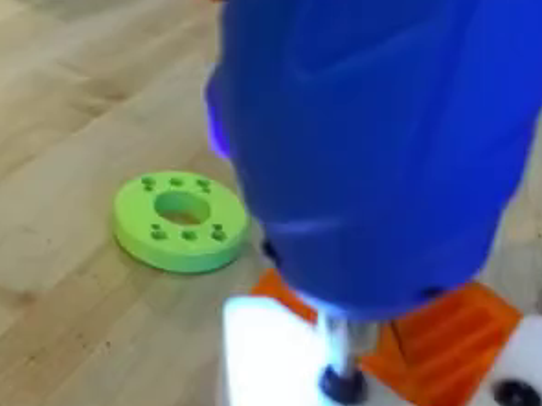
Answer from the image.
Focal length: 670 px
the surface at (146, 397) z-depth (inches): 13.1
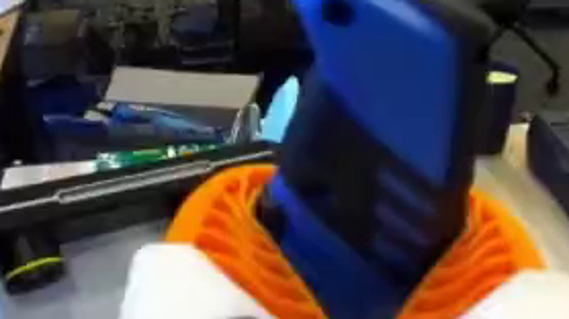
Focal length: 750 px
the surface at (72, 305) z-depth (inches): 11.1
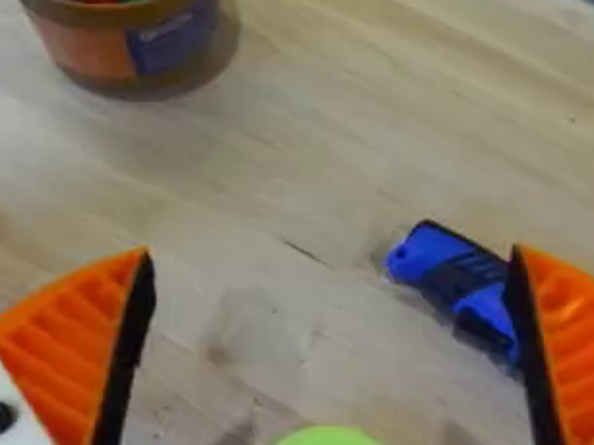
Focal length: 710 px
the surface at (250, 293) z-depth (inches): 17.4
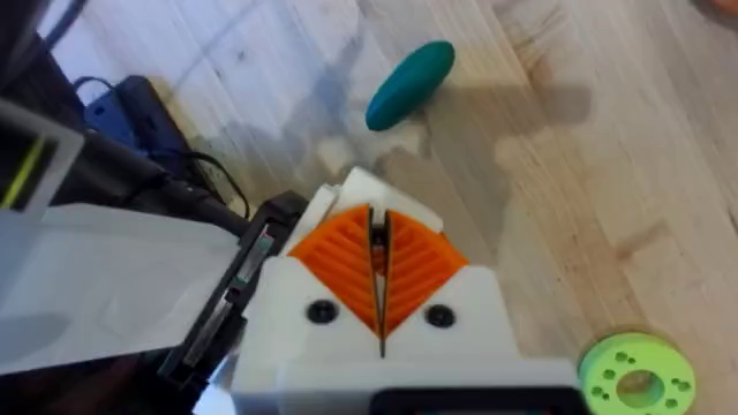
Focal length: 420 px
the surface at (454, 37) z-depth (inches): 13.4
